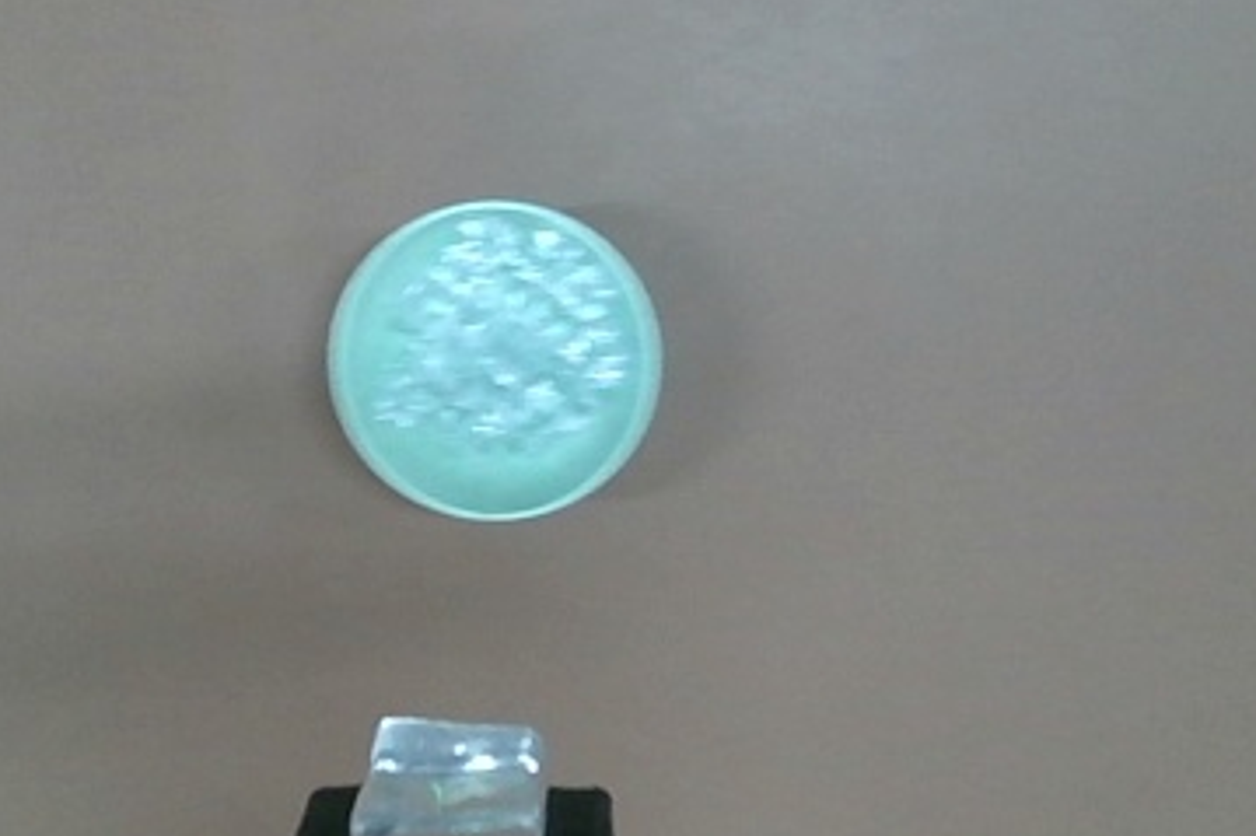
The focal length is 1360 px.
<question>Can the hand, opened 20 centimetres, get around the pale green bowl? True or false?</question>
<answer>True</answer>
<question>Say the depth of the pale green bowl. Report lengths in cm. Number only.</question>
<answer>58.9</answer>
